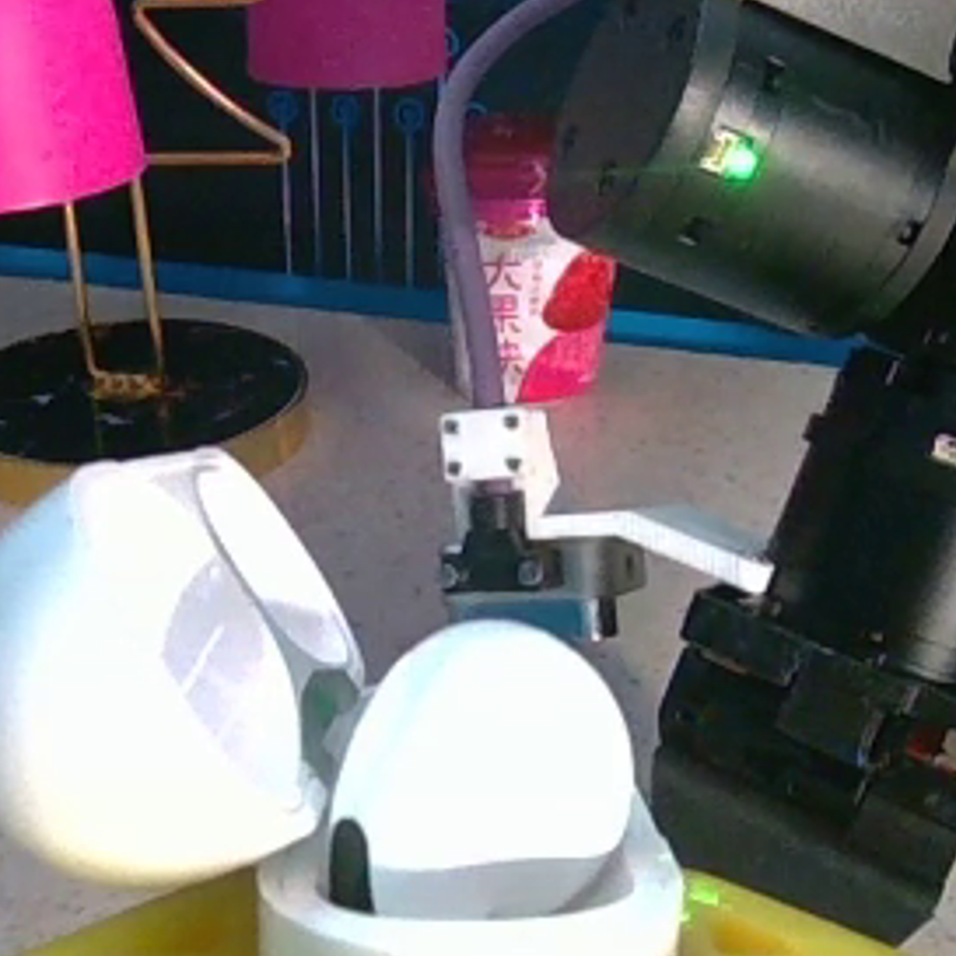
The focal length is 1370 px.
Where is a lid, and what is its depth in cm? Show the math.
Position in the image: (152, 667)
Opposite edges: (55, 492), (240, 861)
Span in the image = √((240 - 55)² + (861 - 492)²) = 413 px
True span ≈ 2.2 cm
Depth = focal length × true span / span in the image = 1370 × 2.2 / 413 = 7.3 cm
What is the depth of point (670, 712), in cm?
27.7
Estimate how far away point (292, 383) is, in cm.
58.4
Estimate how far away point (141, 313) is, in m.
0.712
